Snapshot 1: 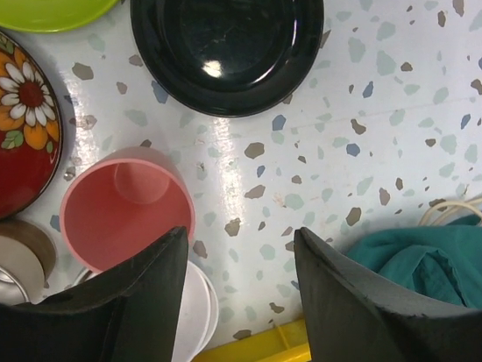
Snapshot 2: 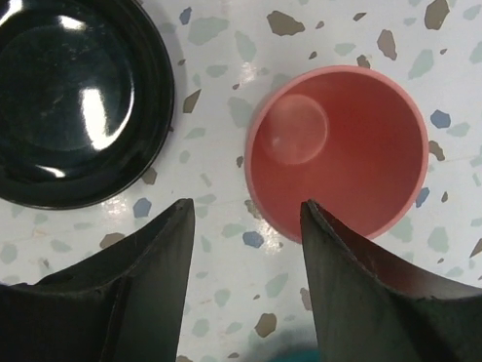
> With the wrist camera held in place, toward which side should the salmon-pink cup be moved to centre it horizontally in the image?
Left.
